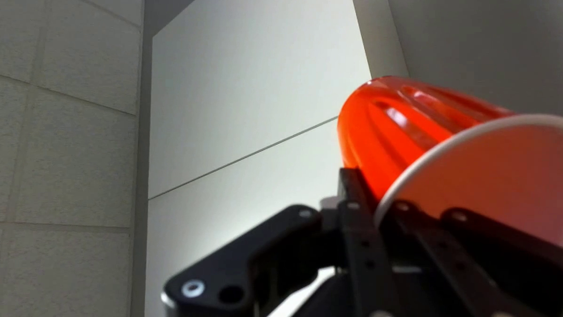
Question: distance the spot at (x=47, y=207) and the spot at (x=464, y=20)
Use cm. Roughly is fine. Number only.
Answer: 139

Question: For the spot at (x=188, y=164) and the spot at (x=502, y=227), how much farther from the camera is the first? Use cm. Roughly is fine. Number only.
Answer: 91

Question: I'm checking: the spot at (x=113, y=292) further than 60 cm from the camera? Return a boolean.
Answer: true

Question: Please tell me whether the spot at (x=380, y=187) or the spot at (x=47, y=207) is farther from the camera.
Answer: spot at (x=47, y=207)

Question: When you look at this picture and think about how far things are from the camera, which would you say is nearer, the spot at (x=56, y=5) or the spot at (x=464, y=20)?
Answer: spot at (x=464, y=20)

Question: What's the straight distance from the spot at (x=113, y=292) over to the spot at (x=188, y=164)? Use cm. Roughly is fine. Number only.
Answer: 59

